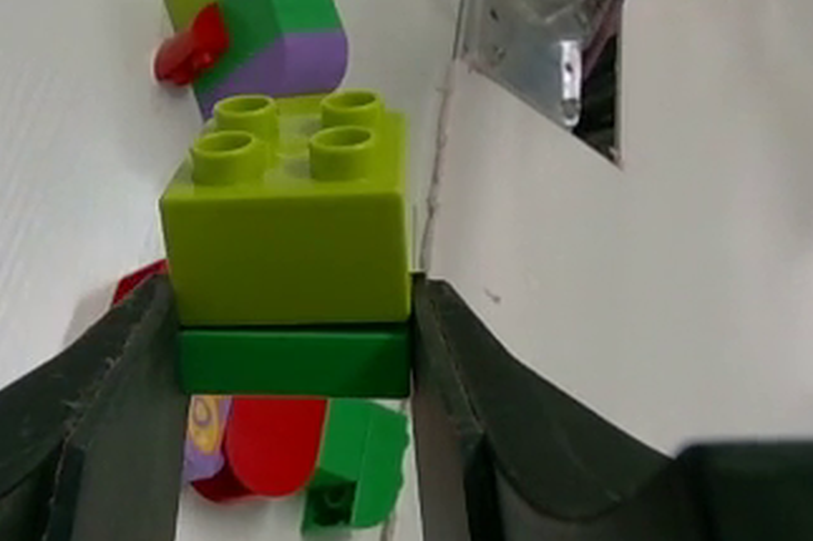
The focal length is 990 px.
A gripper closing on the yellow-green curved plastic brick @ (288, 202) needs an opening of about 0.032 meters.
